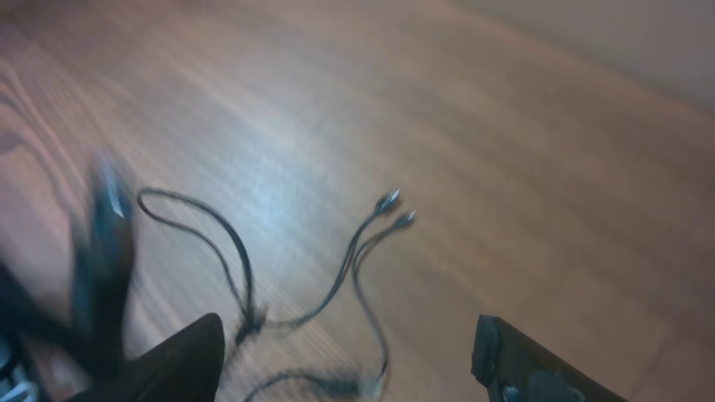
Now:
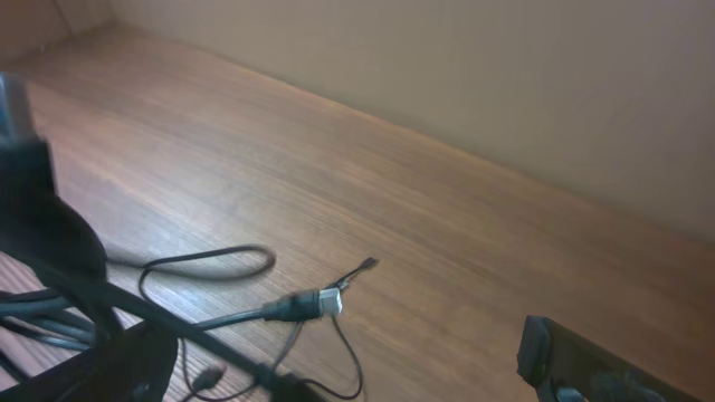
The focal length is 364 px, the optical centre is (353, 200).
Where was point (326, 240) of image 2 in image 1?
[420, 172]
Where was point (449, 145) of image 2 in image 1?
[592, 68]
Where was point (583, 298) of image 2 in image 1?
out of view
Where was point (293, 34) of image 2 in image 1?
out of view
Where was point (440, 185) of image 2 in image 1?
[572, 119]
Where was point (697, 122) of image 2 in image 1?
out of view
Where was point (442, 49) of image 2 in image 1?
out of view
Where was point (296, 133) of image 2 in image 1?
[397, 42]
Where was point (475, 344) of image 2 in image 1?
[590, 321]
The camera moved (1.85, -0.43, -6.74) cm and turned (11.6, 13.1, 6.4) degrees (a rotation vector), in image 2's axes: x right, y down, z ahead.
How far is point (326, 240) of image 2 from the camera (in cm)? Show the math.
In image 1: (420, 172)
Lens distortion: small
Without the rotation = (420, 172) rotated by (-11.6, -13.1, -6.4) degrees = (337, 243)
Shift in x = 337 - 326 = 11 px
Pixels from centre = 337 - 353 = -16 px
Depth = (focal length * move right - pixels from centre * move ahead) / shift = (364 * 1.85 - (-16) * (-6.74)) / 11 = (673.4 - 107.84) / 11 = 565.56 / 11 = 51.4 cm
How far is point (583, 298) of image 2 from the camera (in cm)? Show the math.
In image 1: out of view, so can't triangulate
Estimated depth ≈ 48.3 cm
